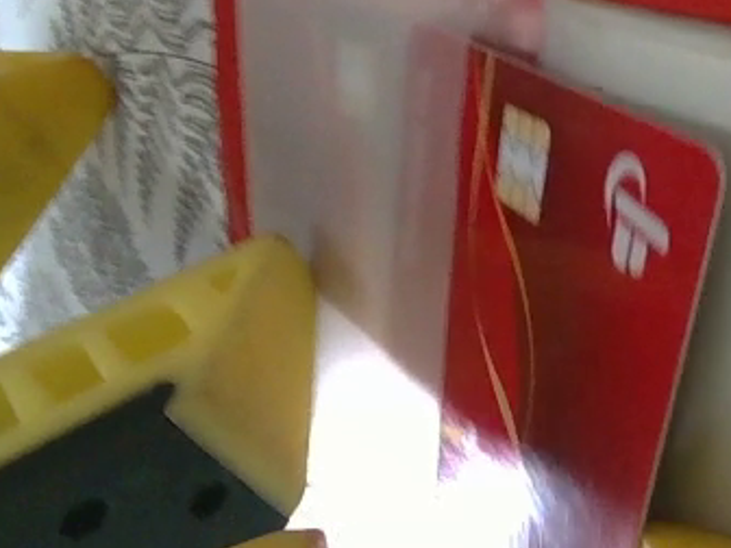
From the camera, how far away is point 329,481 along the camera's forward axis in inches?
6.55

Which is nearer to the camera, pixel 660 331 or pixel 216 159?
pixel 660 331

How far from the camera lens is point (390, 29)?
0.378 ft

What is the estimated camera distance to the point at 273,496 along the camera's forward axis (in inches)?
5.03

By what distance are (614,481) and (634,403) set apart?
11 millimetres

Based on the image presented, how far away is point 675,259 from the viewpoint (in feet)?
0.267

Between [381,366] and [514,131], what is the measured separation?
0.177 feet

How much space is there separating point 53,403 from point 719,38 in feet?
0.296

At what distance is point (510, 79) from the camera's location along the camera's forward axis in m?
0.097

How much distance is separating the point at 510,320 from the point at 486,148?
0.072ft

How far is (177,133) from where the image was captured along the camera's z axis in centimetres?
18.6

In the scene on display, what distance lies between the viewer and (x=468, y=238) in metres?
0.111

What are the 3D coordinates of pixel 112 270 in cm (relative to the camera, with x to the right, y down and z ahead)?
(-6.8, -0.1, 24.1)

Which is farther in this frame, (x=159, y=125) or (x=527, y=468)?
(x=159, y=125)

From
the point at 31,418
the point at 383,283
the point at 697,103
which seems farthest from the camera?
the point at 383,283

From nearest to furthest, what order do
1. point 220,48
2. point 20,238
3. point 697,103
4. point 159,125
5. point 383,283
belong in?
point 697,103
point 383,283
point 220,48
point 159,125
point 20,238

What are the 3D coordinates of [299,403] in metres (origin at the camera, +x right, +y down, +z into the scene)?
(-0.010, 0.020, 0.134)

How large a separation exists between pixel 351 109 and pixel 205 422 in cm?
5.0

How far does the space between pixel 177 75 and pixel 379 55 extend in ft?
0.242

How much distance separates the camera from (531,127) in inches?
3.74

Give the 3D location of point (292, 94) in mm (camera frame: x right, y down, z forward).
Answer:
(-12, -30, 141)

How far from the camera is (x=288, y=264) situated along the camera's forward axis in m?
0.137
